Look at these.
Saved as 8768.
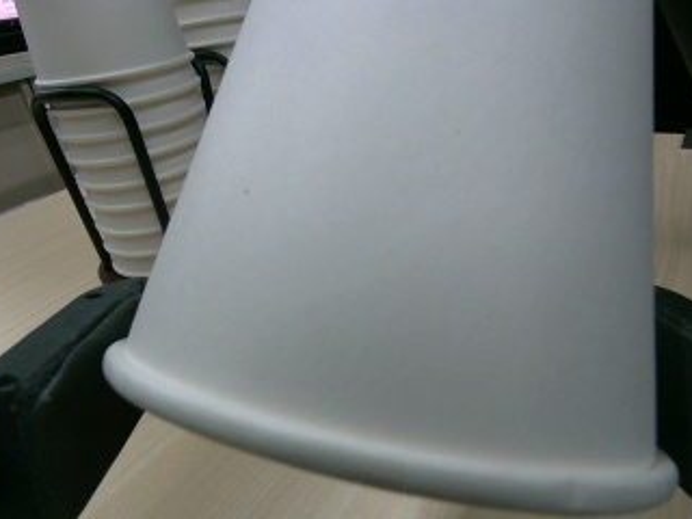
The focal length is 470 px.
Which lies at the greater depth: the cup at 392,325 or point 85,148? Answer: Point 85,148.
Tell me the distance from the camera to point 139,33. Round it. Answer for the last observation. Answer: 23 cm.
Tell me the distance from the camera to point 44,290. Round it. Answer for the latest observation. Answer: 33 cm.
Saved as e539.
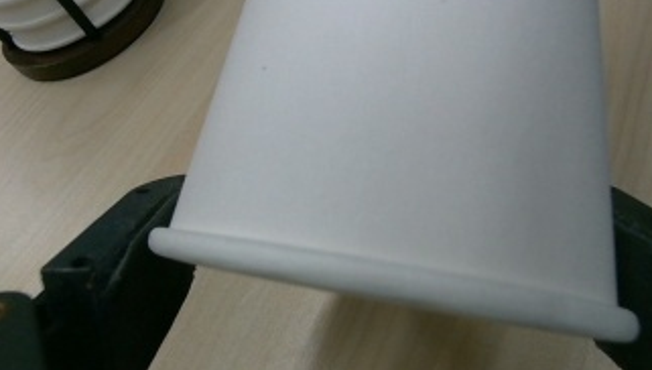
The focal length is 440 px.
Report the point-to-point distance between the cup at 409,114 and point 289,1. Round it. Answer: 3 cm.
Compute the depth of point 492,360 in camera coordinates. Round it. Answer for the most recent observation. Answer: 13 cm.
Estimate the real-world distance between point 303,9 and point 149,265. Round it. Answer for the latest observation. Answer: 5 cm.
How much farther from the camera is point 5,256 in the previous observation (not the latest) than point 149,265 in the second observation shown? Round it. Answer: 31 cm.
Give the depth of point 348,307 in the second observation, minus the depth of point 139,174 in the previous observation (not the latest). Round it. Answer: -11 cm.
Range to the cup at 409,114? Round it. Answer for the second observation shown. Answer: 6 cm.
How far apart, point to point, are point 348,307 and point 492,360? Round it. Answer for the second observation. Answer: 5 cm.
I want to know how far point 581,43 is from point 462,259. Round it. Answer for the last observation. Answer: 4 cm.
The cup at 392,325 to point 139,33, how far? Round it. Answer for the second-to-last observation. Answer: 24 cm.
